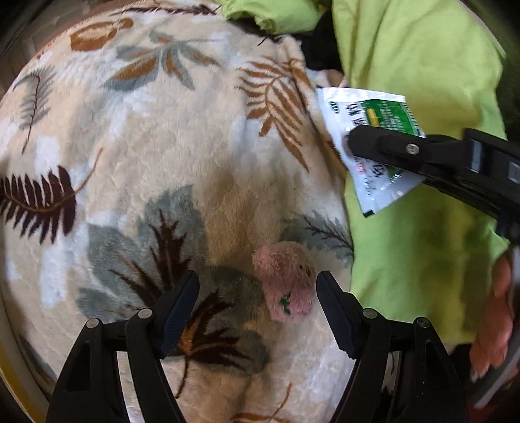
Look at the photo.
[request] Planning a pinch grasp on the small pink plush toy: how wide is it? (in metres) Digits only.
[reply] 0.038
